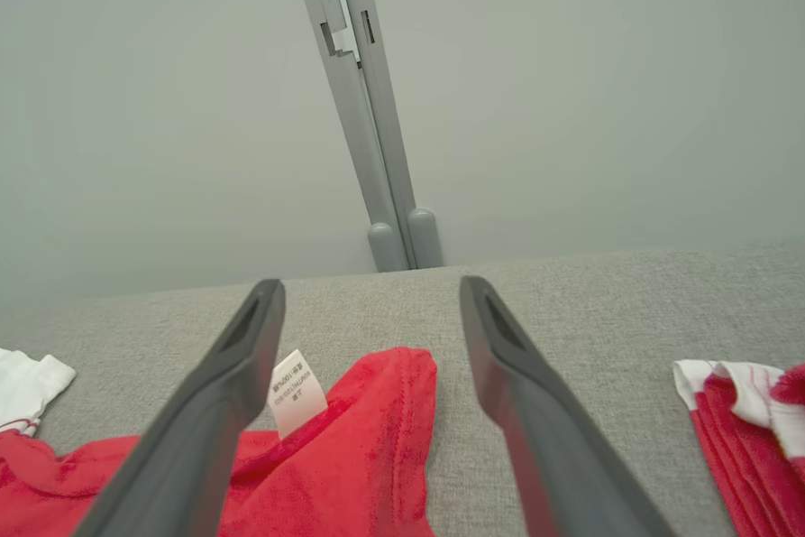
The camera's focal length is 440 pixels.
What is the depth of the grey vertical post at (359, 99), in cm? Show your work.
True span ≈ 7.0 cm
Edge pixels: (336, 106), (392, 91)
Span in pixels = √((392 − 336)² + (106 − 91)²) = 58 px
Depth = focal length × true span / span in pixels = 440 × 7.0 / 58 = 53.1 cm
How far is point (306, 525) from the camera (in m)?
0.156
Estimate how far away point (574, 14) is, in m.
0.447
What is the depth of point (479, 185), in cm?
57.6
